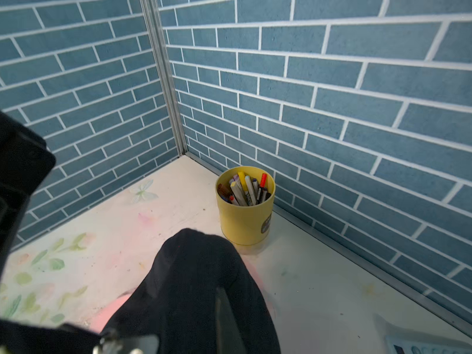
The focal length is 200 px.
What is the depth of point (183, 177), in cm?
69.6
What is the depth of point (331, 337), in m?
0.334
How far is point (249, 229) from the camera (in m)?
0.388
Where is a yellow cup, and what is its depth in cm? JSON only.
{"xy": [244, 221], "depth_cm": 37.5}
